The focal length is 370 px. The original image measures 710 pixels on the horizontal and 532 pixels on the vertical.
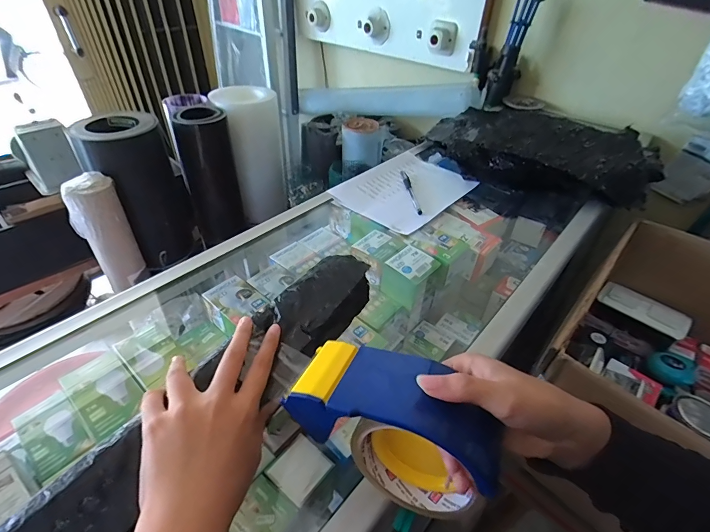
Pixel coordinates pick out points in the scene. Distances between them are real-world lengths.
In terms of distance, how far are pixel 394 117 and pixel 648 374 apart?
45.14 inches

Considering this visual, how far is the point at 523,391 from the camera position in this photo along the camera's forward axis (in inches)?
9.15

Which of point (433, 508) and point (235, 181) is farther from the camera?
point (235, 181)

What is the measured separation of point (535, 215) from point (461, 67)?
67.2 cm

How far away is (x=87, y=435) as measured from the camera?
0.419 metres

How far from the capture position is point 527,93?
1.228m

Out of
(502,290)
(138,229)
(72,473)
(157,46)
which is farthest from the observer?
(157,46)

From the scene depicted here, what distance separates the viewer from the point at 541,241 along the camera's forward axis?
0.773 metres

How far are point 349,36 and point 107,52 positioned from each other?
125.1cm

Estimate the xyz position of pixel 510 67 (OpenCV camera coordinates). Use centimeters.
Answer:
(45.6, -58.4, 109.2)

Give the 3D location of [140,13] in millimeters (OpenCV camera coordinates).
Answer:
(-1064, -1254, 1859)

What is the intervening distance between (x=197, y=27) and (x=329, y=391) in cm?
248.3

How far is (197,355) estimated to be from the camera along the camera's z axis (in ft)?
1.791

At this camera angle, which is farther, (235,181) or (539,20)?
(235,181)

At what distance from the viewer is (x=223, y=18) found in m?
1.675

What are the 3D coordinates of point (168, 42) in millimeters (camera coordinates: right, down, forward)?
(-996, -1195, 2000)

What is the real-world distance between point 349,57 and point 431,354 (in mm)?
1399

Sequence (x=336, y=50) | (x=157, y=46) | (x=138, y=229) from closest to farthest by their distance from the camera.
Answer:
1. (x=138, y=229)
2. (x=336, y=50)
3. (x=157, y=46)

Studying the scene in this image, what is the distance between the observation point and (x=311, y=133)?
1.138 m

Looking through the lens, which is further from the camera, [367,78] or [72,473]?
[367,78]

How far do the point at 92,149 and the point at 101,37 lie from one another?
116.7 centimetres

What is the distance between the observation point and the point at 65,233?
1.231m

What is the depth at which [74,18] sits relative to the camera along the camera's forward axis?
5.417 ft
